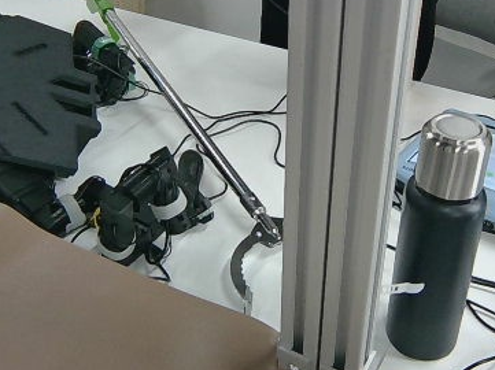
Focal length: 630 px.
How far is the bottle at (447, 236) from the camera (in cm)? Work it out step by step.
Physical span ≈ 6.7 cm
Edges: (399, 230), (477, 241)
Apparent span = √((477 − 399)² + (241 − 230)²) = 79 px
Distance from the camera = focal length × physical span / apparent span = 630 × 6.7 / 79 = 53.4 cm
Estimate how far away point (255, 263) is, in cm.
70.8
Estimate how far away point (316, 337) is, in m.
0.44
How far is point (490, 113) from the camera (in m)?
1.04
